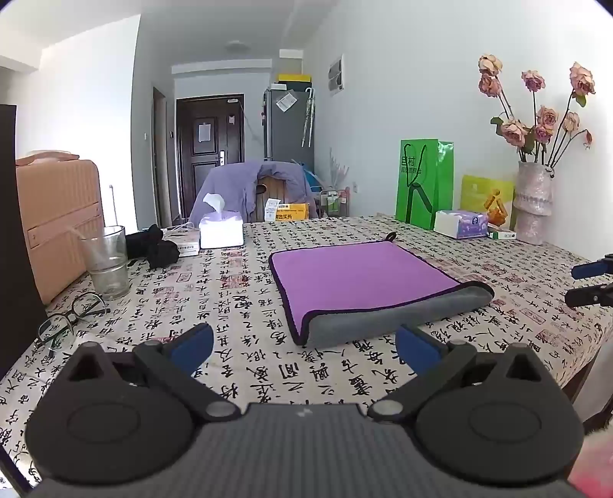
The photo places point (485, 221) at a depth of twenty-eight inches.
From the look of it, point (111, 331) is twelve inches from the camera.
From the lens, point (334, 113) is about ninety-eight inches away.
Looking through the camera, point (336, 338) is about twelve inches away.
Point (378, 76) is at a depth of sixty-three inches.
Of point (84, 121) and point (114, 242), the more remote from the camera is point (84, 121).
